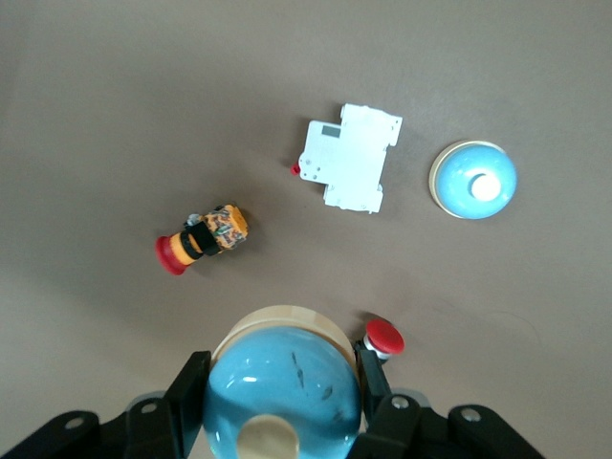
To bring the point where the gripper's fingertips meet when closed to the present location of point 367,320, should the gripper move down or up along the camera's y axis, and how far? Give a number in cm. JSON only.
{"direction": "down", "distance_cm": 2.7}

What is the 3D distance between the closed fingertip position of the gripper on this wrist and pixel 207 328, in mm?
232

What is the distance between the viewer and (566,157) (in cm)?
29.7

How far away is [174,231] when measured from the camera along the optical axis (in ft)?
1.129

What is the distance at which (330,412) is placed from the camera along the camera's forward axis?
0.396 ft

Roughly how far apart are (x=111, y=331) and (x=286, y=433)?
339 mm

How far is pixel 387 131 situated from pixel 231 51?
14.0 cm

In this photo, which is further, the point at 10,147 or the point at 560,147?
the point at 10,147

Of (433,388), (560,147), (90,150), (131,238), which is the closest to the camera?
(560,147)

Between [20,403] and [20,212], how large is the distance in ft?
0.775

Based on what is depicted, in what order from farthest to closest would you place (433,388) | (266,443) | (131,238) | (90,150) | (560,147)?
(433,388), (131,238), (90,150), (560,147), (266,443)

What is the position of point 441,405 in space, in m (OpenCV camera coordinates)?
(0.137, 0.181, 0.379)

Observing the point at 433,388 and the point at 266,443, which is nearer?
the point at 266,443

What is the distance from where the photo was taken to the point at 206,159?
0.321 m

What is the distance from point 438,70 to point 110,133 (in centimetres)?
27.9

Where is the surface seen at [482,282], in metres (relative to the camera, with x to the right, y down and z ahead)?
(0.158, 0.047, 0.335)

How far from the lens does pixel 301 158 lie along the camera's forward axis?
0.921 ft

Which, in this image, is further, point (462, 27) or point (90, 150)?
point (90, 150)

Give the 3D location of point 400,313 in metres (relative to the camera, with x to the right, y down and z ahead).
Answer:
(0.087, 0.078, 0.351)

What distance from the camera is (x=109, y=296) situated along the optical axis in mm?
372

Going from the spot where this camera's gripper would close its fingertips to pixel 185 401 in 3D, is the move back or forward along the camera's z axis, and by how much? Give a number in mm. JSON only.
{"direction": "back", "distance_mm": 43}

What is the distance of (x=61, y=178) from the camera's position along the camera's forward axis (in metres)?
0.338

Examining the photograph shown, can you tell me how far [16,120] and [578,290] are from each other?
0.523m

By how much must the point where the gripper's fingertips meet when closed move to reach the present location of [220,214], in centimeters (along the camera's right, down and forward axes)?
(-6.3, -7.3, 14.6)

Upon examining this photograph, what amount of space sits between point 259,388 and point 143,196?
268 millimetres

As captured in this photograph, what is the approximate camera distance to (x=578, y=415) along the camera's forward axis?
1.210ft

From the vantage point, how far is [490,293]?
338 mm
